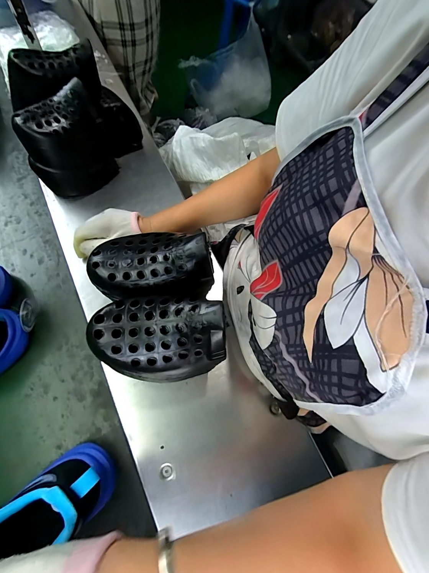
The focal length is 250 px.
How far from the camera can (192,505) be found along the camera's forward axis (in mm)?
314

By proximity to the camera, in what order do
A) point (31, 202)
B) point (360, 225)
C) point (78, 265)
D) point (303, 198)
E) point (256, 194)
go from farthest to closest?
point (31, 202) → point (78, 265) → point (256, 194) → point (303, 198) → point (360, 225)

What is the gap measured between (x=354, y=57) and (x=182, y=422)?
1.459 ft

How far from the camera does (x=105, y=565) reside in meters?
0.190

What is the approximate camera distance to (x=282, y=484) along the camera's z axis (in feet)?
1.094

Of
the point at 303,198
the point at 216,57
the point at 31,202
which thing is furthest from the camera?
the point at 216,57

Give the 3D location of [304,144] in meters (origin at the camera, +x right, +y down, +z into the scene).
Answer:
(0.090, -0.141, 0.245)

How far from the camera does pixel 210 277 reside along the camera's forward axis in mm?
298

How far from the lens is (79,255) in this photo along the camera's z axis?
39.9cm

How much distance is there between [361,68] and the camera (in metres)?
0.194

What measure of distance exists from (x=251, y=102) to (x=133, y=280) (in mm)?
1557

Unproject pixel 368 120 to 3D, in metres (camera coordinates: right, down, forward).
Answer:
(0.113, -0.121, 0.180)

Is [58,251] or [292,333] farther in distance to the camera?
[58,251]

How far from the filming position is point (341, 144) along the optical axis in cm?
19.5

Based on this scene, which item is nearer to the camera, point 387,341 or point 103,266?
point 387,341

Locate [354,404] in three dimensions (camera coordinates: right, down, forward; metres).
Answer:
(0.101, 0.085, 0.176)

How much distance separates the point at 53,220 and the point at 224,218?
1.037ft

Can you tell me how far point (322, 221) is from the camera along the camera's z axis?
19.9 cm

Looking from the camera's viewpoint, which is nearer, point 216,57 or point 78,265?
point 78,265

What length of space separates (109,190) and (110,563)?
0.509 m

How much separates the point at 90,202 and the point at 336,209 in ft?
1.407

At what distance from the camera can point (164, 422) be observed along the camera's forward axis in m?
0.347
